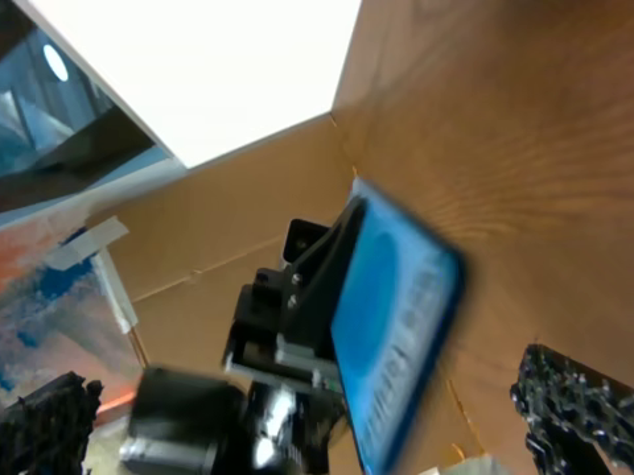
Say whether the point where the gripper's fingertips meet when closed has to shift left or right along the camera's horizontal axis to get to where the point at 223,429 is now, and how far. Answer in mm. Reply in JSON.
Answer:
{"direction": "left", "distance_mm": 52}

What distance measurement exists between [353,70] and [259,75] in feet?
0.520

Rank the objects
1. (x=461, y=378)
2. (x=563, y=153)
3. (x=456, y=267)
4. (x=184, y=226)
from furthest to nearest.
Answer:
(x=184, y=226) > (x=461, y=378) > (x=563, y=153) > (x=456, y=267)

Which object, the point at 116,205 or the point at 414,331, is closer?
the point at 414,331

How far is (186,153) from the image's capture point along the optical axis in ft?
2.784

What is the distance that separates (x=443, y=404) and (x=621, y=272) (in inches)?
27.84

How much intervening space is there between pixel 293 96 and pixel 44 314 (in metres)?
0.694

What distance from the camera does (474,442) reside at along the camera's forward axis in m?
0.961

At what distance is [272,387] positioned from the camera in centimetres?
24.9

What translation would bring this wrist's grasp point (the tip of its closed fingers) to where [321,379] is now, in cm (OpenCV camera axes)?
(0.9, 4.1, 13.5)

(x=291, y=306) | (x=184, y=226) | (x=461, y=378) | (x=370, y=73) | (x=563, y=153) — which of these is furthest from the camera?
(x=184, y=226)

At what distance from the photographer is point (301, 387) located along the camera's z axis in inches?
9.26

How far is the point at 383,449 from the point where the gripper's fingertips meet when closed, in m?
0.056

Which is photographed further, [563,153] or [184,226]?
[184,226]

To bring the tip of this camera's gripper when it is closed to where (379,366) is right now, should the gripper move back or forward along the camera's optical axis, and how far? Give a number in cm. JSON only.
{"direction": "forward", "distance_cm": 5.4}

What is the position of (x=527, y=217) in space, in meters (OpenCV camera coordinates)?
(0.201, -0.020, 0.426)

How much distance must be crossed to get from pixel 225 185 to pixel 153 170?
16.0 centimetres

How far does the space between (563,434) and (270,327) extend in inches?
7.16

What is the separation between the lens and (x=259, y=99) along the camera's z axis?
75.2 centimetres

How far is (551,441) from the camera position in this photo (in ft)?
0.283

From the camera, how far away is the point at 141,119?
0.644 m

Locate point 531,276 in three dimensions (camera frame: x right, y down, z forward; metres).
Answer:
(0.223, 0.041, 0.463)

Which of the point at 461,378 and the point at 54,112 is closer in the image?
the point at 54,112

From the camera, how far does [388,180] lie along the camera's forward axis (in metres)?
0.778

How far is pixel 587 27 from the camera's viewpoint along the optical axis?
0.279 m

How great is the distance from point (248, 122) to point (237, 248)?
0.900ft

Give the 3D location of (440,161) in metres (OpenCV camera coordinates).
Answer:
(0.154, -0.096, 0.550)
